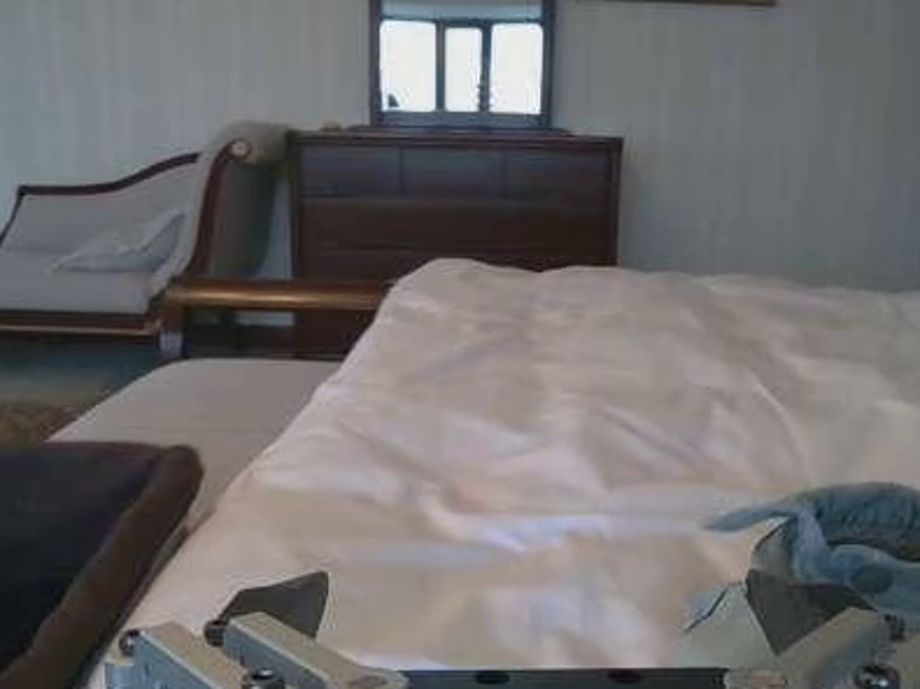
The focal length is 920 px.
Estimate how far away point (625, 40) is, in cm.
351.9
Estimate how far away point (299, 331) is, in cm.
327.9
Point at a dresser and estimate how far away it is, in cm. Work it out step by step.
Location: (385, 203)
Edges: (292, 206), (618, 206)
Span in pixels = 618 − 292 = 326 px
Physical span ≈ 113.7 cm
Depth = focal length × physical span / span in pixels = 920 × 113.7 / 326 = 320.9 cm
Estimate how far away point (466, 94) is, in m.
3.548
